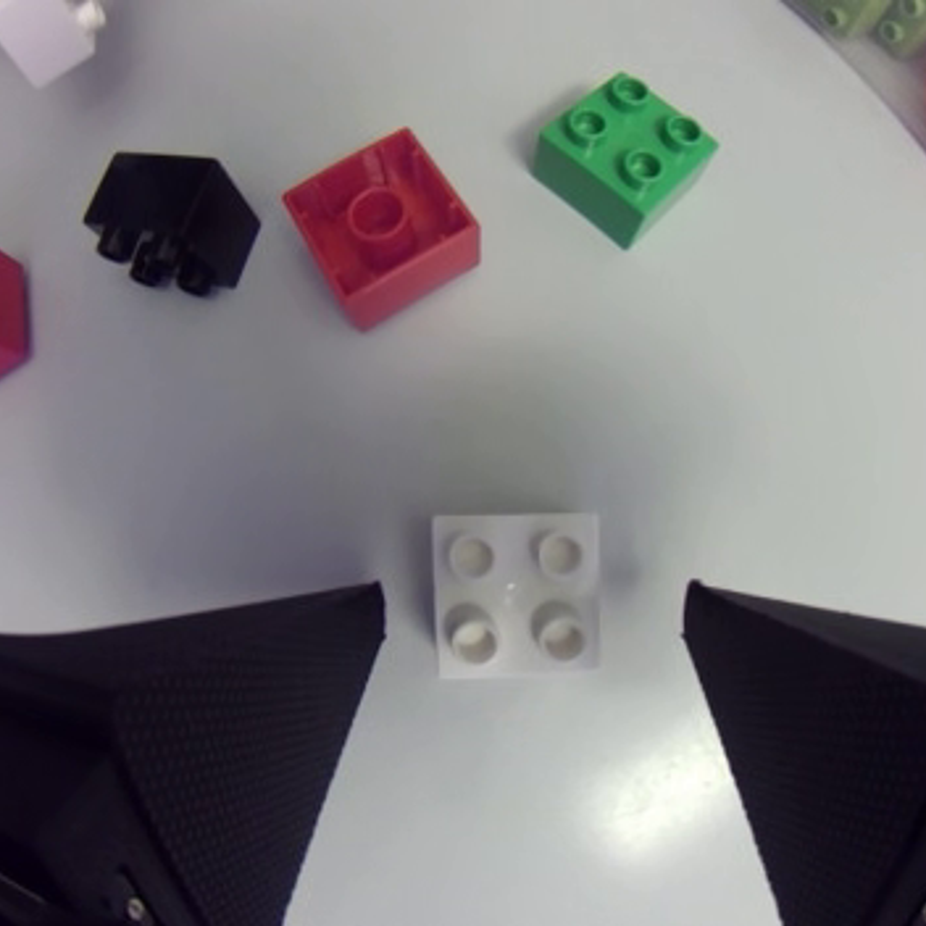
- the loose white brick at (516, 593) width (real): 31 mm.
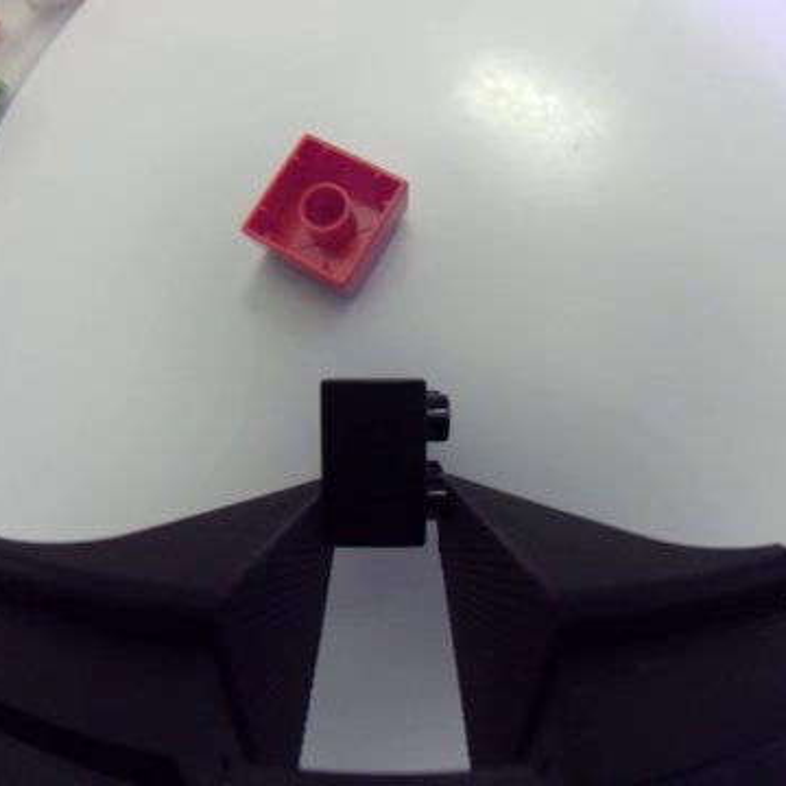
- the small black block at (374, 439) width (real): 20 mm.
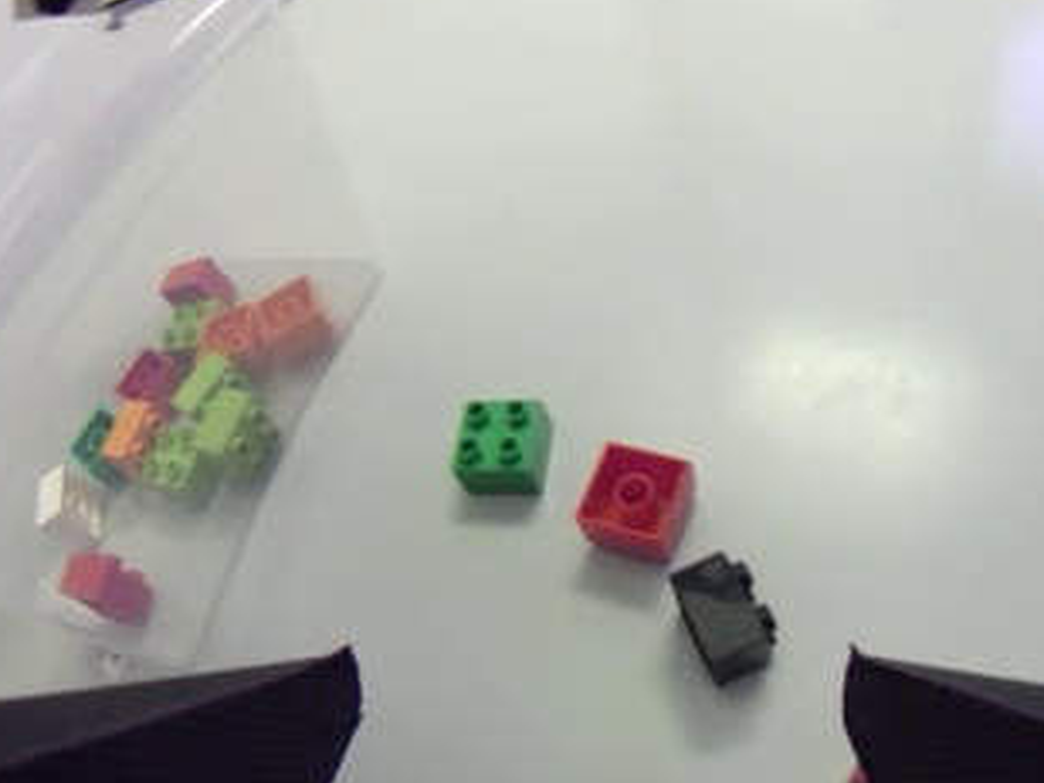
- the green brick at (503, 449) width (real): 36 mm.
